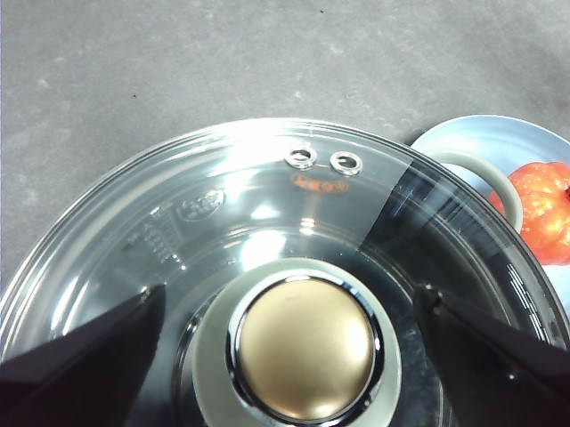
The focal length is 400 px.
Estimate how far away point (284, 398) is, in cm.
11.1
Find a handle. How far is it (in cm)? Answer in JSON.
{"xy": [474, 164], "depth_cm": 23.9}
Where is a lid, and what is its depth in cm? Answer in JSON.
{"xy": [202, 215], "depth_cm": 22.0}
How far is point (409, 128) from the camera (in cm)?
39.1
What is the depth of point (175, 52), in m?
0.412
